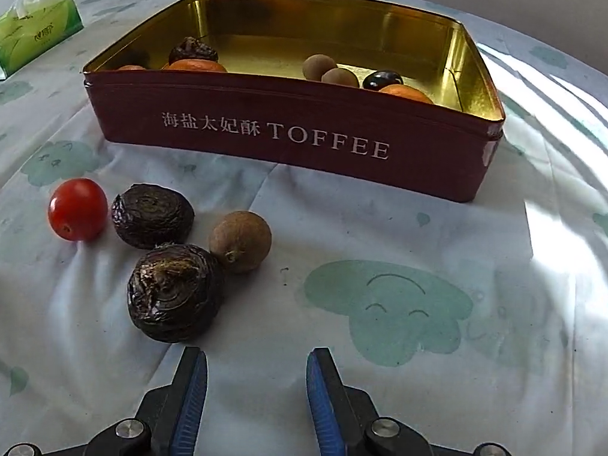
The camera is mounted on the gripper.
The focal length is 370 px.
Of the dark wrinkled fruit at (175, 285) and the small orange at (412, 90), which is a longer way from the camera? Answer: small orange
What's the distance from my viewpoint to the red tomato? [cm] A rough figure will do. Digits only. Answer: 15
gripper aperture needed for the dark wrinkled fruit at (175, 285)? [cm] A rough figure will do. Digits only. Answer: 3
how far between the dark wrinkled fruit at (175, 285) and the red tomato at (79, 204)
[cm] A rough figure will do. Digits only. Answer: 7
